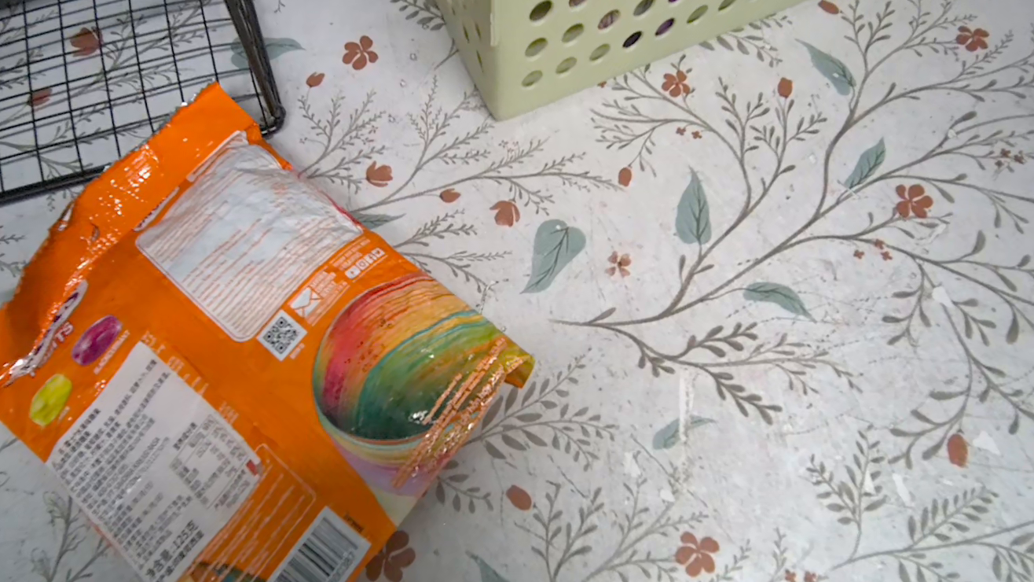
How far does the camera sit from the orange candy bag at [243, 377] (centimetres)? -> 16.8 centimeters.
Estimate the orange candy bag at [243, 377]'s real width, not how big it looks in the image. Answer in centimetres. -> It's about 15.9 centimeters across.
